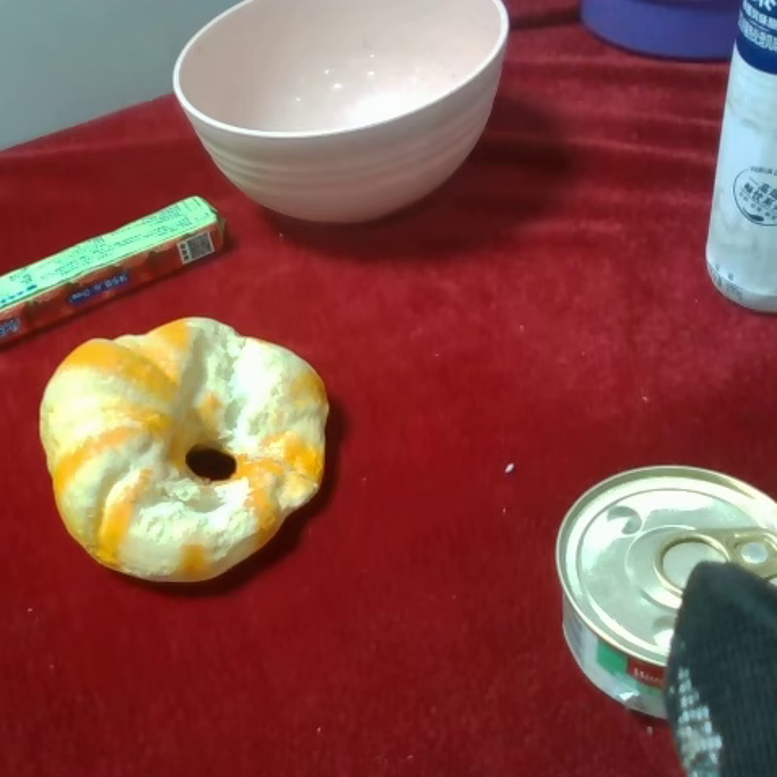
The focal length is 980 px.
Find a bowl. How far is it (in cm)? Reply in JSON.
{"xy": [338, 109], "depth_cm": 51.0}
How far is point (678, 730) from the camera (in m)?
0.10
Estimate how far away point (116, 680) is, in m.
0.32
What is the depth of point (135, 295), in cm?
45.8
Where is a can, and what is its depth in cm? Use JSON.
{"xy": [634, 537], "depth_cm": 27.8}
